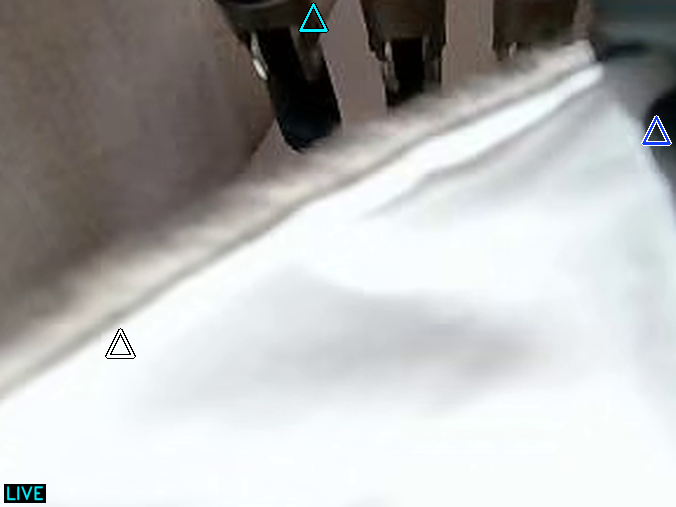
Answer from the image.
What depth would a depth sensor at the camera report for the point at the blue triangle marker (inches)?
3.1
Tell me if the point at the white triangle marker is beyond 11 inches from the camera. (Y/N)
N
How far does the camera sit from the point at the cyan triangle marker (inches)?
4.6
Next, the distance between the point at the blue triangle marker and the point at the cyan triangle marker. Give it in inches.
2.3
